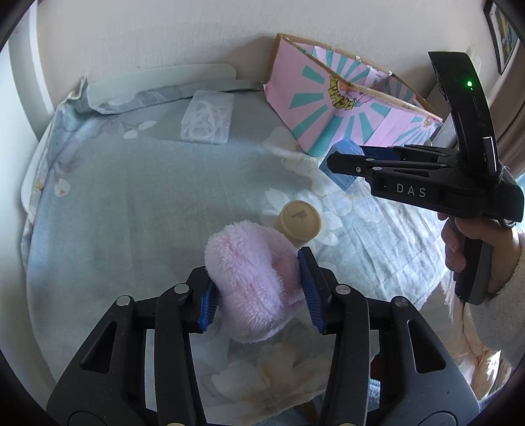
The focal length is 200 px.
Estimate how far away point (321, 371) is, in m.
0.13
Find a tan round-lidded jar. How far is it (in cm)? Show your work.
Position in the image: (298, 221)
Edges: (282, 207), (315, 236)
Apparent span = √((315 - 282)² + (236 - 207)²) = 44 px
Actual span ≈ 3.3 cm
Depth = focal length × actual span / apparent span = 200 × 3.3 / 44 = 15.0 cm
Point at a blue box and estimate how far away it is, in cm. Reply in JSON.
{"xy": [344, 181], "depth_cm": 17.2}
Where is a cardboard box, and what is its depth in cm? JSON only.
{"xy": [328, 111], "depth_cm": 19.8}
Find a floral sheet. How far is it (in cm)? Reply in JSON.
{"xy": [131, 203], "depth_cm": 16.5}
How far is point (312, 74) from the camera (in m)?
0.20
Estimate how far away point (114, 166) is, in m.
0.18
